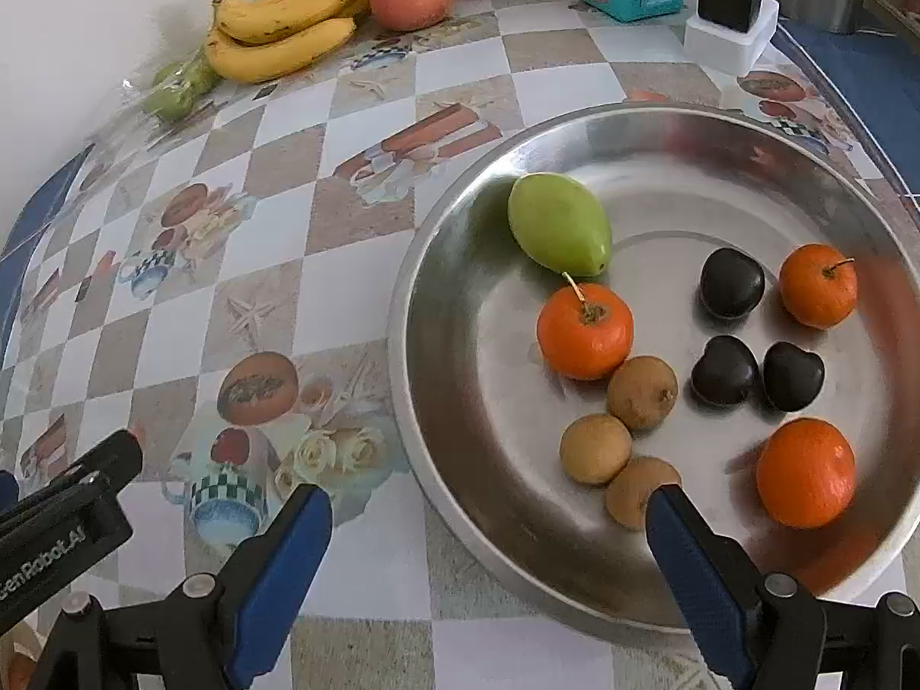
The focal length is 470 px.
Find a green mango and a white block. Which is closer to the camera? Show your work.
Green mango: pixel (557, 222), depth ≈ 17.5 cm
White block: pixel (726, 50), depth ≈ 22.4 cm
Compare the depths: 17.5 < 22.4
Closer to the camera: green mango
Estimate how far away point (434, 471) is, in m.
0.147
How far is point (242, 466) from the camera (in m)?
0.196
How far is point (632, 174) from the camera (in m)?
0.208
